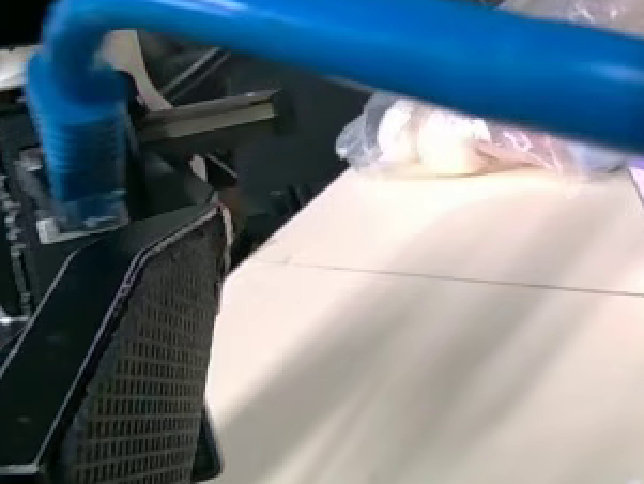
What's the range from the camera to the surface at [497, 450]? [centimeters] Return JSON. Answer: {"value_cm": 34.3}
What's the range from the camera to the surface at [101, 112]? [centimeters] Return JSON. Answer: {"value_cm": 8.9}
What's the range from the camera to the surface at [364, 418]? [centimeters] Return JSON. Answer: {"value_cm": 41.7}
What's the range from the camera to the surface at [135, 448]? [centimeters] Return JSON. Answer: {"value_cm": 7.4}
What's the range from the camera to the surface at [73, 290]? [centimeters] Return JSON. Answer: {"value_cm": 7.6}
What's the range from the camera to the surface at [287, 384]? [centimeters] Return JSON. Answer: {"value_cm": 49.2}
